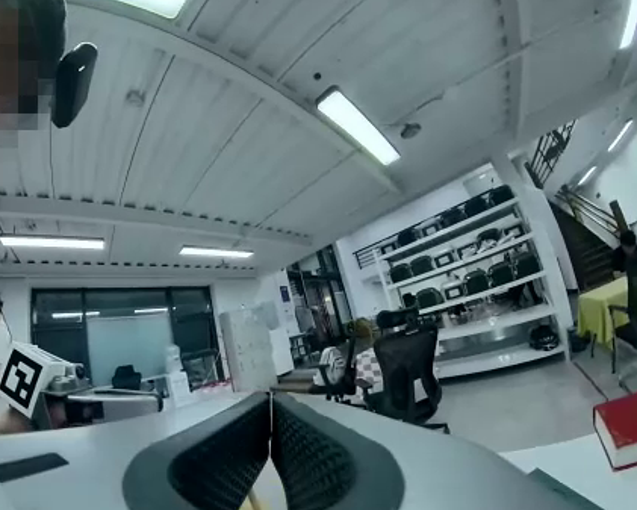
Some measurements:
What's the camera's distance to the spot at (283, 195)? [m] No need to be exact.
3.15 metres
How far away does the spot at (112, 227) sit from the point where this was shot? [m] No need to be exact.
2.31 metres
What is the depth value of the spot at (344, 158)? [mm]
2760 millimetres
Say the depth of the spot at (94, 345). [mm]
2590 millimetres
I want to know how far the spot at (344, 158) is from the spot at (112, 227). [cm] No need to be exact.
315 centimetres
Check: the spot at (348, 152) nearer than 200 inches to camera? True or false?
true
